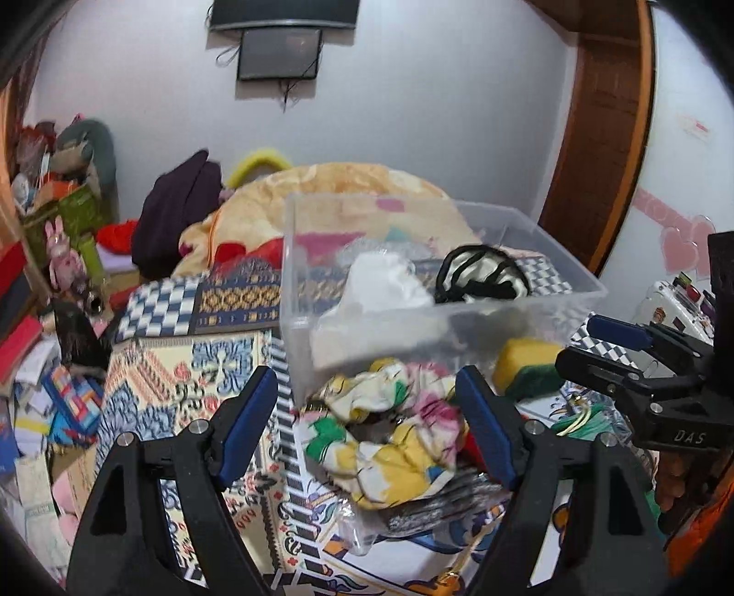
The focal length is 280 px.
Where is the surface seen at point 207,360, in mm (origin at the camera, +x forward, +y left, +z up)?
(183, 120, -48)

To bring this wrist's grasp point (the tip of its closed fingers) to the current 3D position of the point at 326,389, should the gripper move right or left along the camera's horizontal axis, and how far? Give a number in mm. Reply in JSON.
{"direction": "left", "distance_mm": 22}

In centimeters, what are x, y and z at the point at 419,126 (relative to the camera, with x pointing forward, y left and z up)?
(142.6, -30.8, 99.6)

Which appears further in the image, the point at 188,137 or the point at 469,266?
the point at 188,137

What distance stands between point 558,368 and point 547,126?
2403 millimetres

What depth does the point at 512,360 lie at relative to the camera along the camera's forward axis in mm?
170

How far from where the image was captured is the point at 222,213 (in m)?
0.644

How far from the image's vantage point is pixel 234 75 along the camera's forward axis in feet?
3.164

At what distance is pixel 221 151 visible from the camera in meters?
1.197

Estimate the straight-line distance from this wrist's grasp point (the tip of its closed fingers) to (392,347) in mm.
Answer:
25

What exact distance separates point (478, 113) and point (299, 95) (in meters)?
1.113

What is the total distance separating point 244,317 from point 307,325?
0.125 m

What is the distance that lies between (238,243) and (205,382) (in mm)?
457

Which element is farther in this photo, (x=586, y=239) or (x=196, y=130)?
(x=586, y=239)

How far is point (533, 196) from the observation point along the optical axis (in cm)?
199.5

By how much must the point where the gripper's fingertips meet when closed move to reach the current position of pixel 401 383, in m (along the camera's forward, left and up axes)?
(0.002, -0.017, -0.008)

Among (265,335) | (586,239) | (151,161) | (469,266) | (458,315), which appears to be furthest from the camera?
(586,239)

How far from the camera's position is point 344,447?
4.63 inches

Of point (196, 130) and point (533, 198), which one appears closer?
point (196, 130)

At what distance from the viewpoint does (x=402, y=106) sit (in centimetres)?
132.5

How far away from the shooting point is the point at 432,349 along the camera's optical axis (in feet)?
0.536

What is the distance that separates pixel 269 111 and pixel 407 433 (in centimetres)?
153.6

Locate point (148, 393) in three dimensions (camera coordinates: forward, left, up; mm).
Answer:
(150, 159, -71)

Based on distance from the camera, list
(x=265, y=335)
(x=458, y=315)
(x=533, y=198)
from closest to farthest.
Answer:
(x=458, y=315) < (x=265, y=335) < (x=533, y=198)

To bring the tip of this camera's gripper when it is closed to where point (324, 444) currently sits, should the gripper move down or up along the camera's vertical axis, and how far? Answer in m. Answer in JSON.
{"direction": "down", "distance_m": 0.036}

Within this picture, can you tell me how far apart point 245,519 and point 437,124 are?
1832 millimetres

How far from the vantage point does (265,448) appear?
0.468 feet
